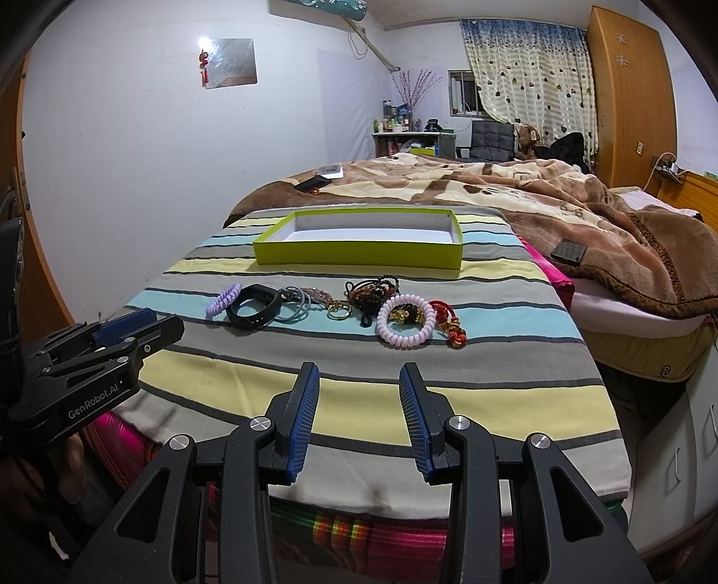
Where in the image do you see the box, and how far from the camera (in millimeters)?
(359, 254), 336 millimeters

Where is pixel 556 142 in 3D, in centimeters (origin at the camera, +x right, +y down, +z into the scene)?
(178.3, -142.7, 167.7)

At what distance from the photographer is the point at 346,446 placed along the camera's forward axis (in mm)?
150

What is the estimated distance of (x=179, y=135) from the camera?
1134 mm

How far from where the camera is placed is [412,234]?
419 millimetres

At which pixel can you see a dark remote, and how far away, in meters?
[569,252], 0.505 meters

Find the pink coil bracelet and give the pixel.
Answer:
(406, 326)

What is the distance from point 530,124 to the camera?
1.784 meters

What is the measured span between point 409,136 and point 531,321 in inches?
109.61

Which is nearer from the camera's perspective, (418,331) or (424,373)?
(424,373)

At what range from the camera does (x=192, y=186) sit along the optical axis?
52.56 inches

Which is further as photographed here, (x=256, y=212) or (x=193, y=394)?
(x=256, y=212)

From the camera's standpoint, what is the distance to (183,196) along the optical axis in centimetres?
131.2

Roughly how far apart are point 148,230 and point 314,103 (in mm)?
1570

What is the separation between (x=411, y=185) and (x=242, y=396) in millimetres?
983

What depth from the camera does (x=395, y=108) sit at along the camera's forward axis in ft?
8.066

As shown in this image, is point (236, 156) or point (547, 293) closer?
point (547, 293)

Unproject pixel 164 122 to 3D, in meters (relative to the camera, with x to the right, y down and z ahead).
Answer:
(-1.086, -1.010, 1.025)

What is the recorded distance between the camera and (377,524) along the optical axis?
4.24 inches

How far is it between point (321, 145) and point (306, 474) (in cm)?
235.6
